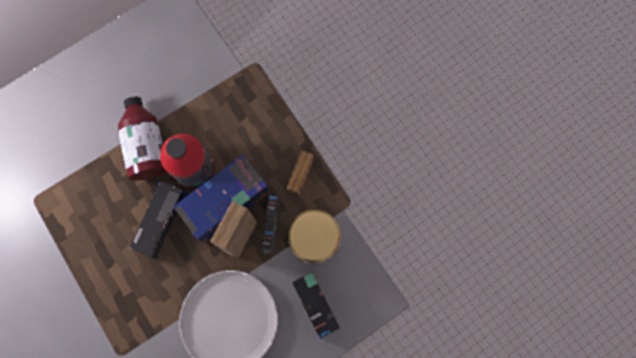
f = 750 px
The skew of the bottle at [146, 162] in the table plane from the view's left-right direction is 75 deg.
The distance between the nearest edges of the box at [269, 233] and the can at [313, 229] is 2.3 centimetres.
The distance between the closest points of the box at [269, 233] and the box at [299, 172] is 2.1 centimetres.
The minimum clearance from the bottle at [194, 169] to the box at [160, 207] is 1.0 centimetres.
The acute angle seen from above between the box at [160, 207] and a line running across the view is 68 deg.
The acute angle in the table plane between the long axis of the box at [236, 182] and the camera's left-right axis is 38 deg.
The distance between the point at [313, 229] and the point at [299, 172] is 9.9 centimetres.
